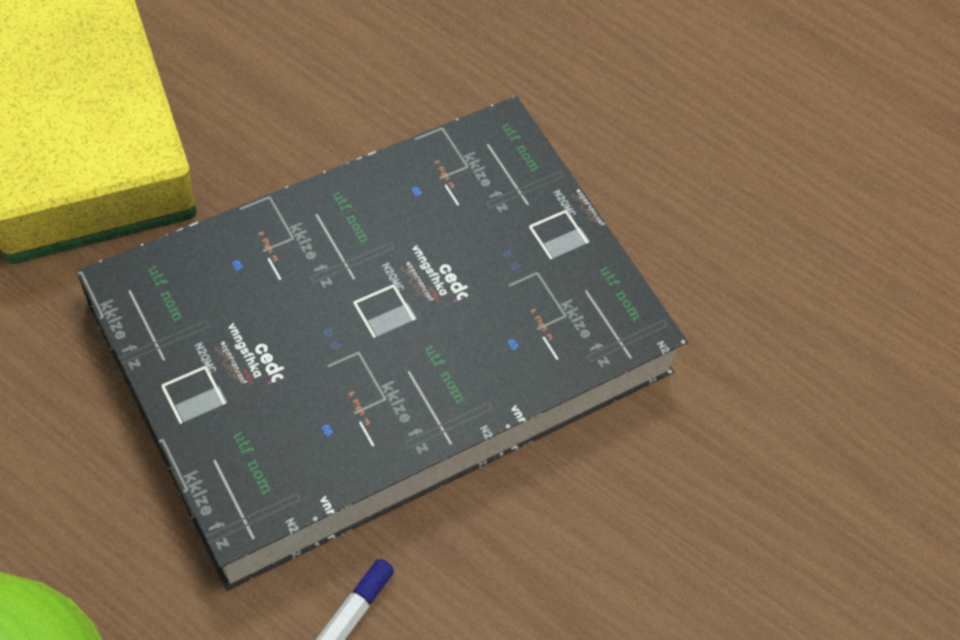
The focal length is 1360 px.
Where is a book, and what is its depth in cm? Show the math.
Pixel: (375, 334)
Edge pixels: (149, 431), (597, 213)
Size in the image = √((597 - 149)² + (431 - 213)²) = 498 px
Physical size ≈ 17.7 cm
Depth = focal length × physical size / size in the image = 1360 × 17.7 / 498 = 48.3 cm
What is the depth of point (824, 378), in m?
0.50
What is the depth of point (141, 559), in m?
0.45
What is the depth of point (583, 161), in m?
0.54
